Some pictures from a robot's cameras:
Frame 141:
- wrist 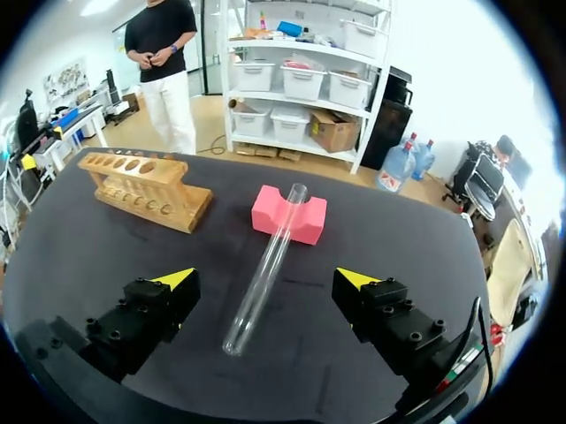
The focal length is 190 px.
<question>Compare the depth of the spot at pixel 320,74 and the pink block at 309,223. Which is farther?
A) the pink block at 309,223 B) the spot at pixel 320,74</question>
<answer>B)</answer>
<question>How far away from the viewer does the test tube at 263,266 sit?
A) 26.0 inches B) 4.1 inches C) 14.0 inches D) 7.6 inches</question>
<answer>D)</answer>
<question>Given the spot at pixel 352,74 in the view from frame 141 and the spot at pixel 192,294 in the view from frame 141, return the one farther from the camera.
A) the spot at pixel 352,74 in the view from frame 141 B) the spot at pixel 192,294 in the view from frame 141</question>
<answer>A)</answer>
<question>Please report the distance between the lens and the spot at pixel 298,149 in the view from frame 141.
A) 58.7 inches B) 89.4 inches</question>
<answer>A)</answer>
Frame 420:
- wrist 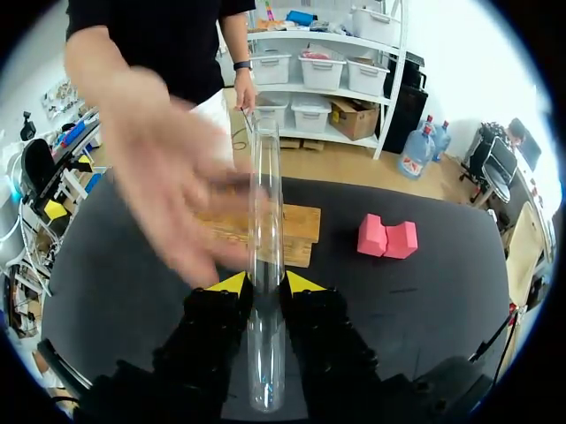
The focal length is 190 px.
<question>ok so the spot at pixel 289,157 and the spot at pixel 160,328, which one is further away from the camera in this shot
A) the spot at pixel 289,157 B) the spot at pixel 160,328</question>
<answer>A)</answer>
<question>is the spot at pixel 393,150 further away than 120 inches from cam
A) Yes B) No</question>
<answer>B)</answer>
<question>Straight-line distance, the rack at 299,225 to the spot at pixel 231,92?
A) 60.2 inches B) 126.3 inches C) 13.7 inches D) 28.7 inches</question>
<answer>B)</answer>
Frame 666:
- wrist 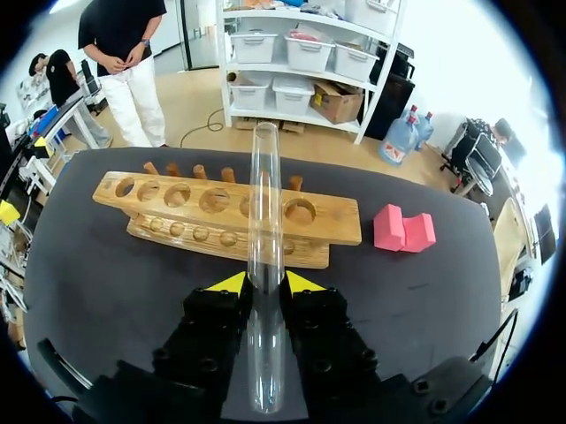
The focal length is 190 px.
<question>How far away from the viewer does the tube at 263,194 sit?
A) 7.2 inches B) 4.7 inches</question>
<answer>B)</answer>
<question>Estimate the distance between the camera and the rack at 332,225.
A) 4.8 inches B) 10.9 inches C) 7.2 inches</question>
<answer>A)</answer>
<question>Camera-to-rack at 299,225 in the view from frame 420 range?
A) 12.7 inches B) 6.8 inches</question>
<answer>B)</answer>
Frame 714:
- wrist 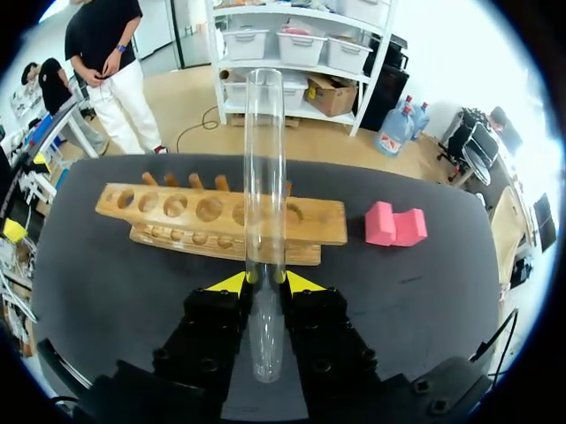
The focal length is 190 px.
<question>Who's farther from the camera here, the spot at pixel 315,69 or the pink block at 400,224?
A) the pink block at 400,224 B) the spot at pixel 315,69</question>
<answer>B)</answer>
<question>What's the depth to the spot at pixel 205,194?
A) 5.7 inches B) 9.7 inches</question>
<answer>A)</answer>
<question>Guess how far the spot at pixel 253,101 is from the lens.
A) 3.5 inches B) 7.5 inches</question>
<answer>A)</answer>
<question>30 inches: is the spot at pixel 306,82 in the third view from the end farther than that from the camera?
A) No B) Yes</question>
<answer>B)</answer>
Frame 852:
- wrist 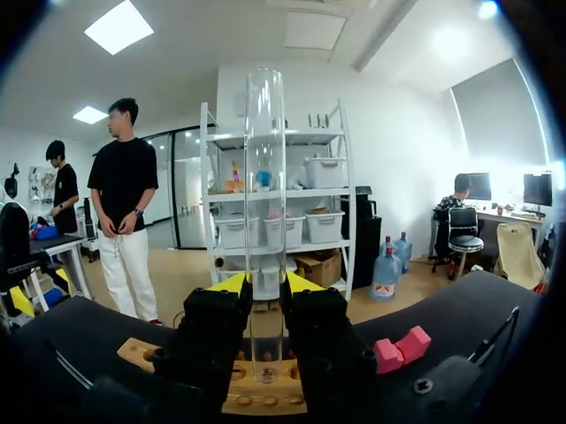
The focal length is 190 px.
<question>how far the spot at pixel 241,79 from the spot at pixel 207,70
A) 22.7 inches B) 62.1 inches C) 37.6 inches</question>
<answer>A)</answer>
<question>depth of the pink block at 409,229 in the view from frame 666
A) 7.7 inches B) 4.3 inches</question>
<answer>A)</answer>
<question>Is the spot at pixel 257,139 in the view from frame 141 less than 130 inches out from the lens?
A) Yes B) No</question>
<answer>A)</answer>
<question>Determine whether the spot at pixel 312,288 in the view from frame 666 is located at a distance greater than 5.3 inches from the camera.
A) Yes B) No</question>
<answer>B)</answer>
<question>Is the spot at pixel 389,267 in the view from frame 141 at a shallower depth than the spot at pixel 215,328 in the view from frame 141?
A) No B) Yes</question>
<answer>A)</answer>
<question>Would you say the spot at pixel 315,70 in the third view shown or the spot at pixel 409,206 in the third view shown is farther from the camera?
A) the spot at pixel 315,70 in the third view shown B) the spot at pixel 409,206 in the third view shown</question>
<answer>A)</answer>
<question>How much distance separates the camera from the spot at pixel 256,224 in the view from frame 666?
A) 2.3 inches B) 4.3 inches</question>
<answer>B)</answer>
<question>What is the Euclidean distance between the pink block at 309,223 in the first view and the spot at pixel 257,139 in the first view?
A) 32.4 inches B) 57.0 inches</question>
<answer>B)</answer>
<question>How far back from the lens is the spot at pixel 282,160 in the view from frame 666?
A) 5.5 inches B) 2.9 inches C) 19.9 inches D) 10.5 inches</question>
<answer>D)</answer>
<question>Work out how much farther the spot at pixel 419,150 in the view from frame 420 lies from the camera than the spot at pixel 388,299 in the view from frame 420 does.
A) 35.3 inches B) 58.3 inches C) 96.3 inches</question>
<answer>A)</answer>
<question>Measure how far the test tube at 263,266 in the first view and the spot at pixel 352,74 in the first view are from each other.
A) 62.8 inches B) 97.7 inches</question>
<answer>A)</answer>
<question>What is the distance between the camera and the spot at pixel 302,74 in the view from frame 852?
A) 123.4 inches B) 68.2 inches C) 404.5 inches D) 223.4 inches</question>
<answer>B)</answer>
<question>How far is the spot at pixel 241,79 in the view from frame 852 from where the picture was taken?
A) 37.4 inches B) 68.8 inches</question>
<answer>B)</answer>
